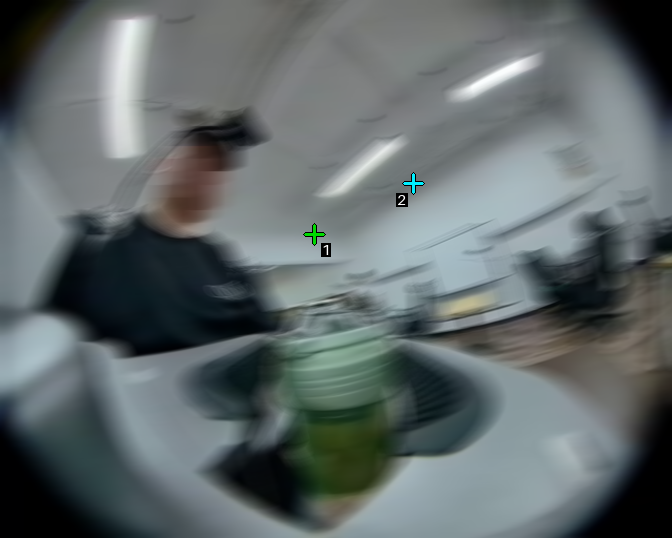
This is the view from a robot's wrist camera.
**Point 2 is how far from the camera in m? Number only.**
2.85

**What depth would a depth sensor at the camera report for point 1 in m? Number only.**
3.66

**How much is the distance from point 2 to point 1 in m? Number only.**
2.43

